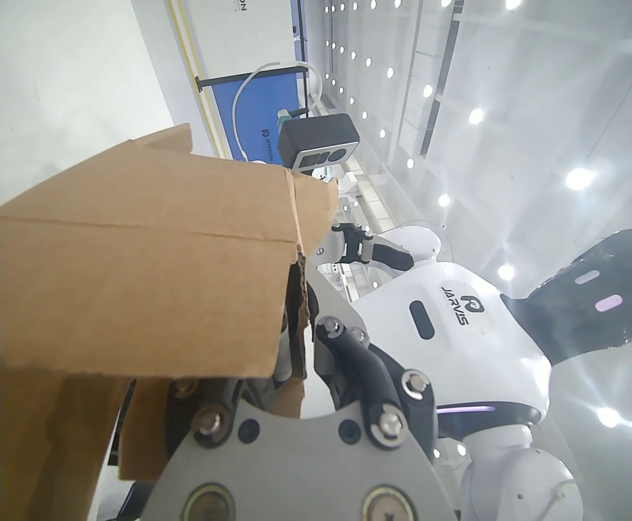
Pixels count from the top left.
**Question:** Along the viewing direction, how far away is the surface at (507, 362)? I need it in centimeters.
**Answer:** 31.8 centimeters.

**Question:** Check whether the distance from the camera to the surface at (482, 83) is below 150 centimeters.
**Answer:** Nope.

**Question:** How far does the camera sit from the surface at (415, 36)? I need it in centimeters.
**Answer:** 428.3 centimeters.

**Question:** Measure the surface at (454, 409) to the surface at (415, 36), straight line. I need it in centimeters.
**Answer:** 645.3 centimeters.

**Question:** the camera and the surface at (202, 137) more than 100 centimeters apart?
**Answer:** Yep.

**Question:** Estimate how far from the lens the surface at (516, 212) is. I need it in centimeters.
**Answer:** 349.9 centimeters.

